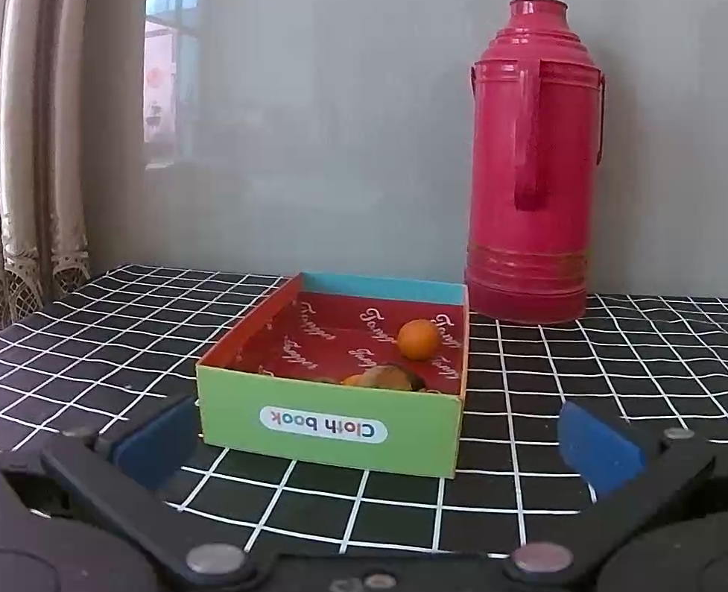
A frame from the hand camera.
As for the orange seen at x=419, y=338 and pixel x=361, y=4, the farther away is pixel x=361, y=4.
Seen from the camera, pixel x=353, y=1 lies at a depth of 66.6 centimeters.
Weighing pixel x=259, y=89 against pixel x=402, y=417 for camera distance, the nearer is pixel x=402, y=417.
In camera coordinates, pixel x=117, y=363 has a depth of 45.4 centimeters.
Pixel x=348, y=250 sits 75.4 centimeters from the camera.
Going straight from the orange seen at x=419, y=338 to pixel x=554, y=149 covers 24.3 centimeters.
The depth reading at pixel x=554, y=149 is 53.2 centimeters.
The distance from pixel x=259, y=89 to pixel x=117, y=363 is 43.8 centimeters.
